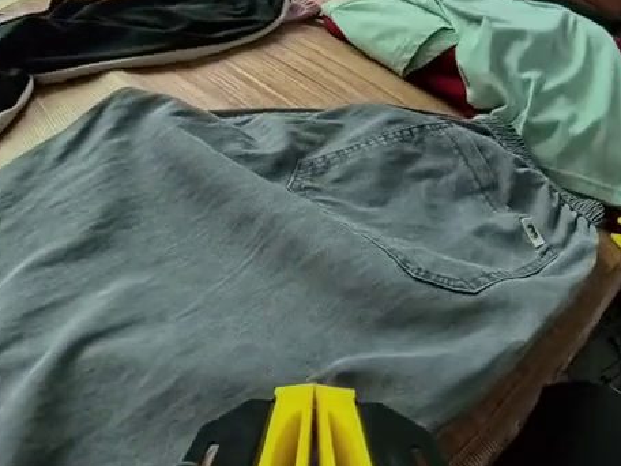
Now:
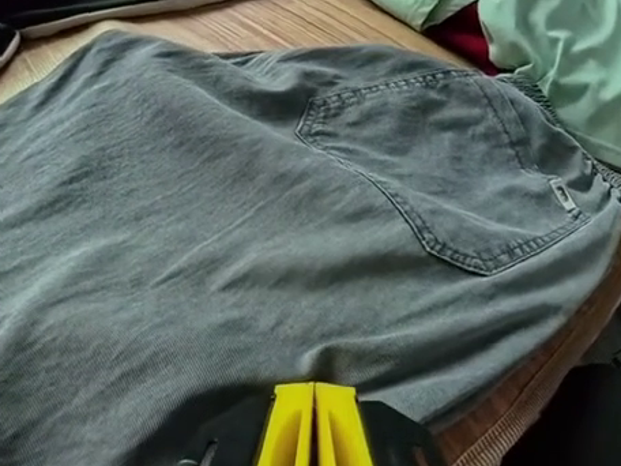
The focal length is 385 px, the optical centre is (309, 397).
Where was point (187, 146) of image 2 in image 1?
[196, 196]
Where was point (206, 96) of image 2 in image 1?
[211, 149]
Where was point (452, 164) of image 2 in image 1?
[428, 211]
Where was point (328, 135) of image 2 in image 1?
[316, 190]
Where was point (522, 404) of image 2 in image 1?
[499, 418]
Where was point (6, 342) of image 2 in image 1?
[48, 370]
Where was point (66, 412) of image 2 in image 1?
[101, 432]
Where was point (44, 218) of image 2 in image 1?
[74, 260]
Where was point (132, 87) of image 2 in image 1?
[148, 147]
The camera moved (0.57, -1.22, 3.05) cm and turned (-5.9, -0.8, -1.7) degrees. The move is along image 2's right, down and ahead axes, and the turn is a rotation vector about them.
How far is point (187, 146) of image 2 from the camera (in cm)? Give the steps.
Match in image 1: (196, 196)
Lens distortion: too large to triangulate
Estimated depth: about 21.4 cm
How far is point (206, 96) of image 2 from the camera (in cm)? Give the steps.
Match in image 1: (211, 149)
Lens distortion: too large to triangulate
Estimated depth: about 21.8 cm
